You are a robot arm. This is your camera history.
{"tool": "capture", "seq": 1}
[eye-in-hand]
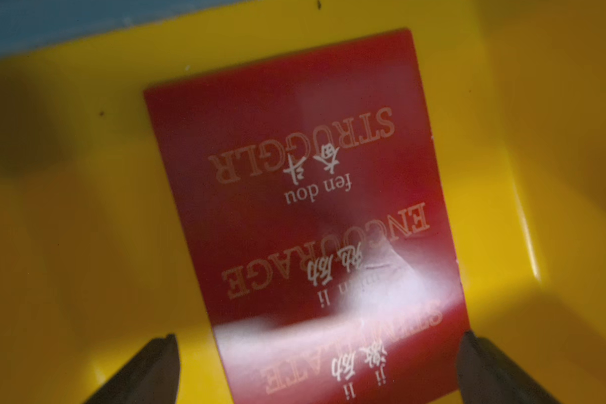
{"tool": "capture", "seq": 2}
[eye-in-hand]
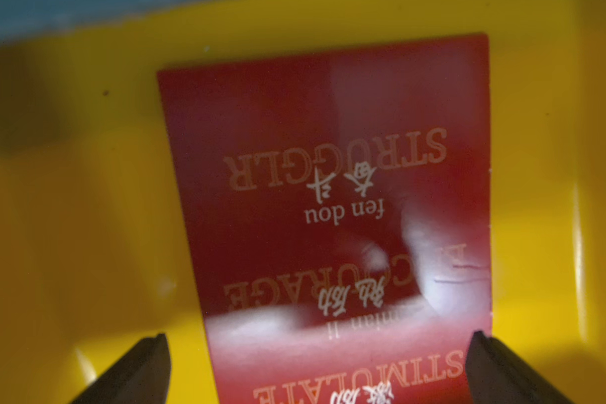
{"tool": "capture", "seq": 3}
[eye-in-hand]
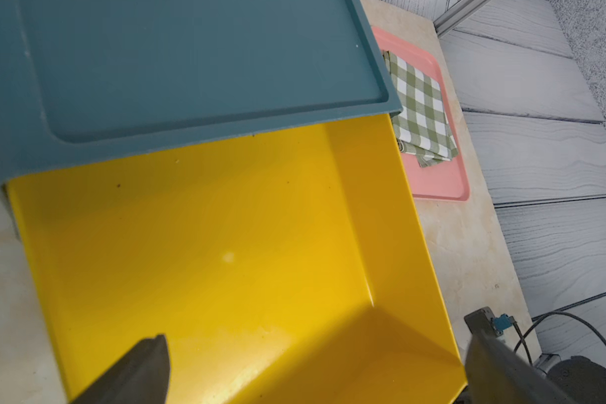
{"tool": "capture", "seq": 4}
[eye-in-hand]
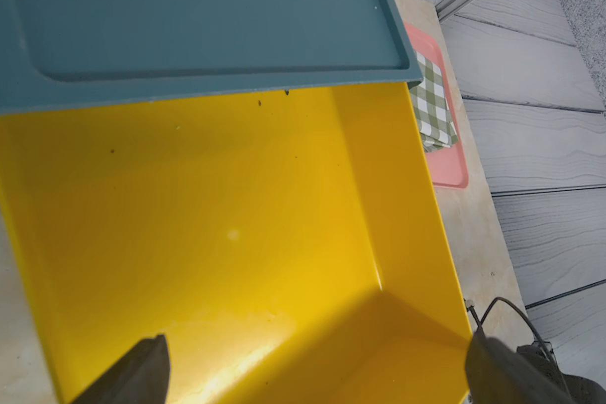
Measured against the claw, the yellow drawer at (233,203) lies left.
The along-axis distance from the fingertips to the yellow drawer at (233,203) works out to 8.7 cm.
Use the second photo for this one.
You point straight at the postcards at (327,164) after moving 0.6 cm to the right and 4.0 cm up.
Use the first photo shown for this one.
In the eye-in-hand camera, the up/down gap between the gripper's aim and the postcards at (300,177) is 2.5 cm up.
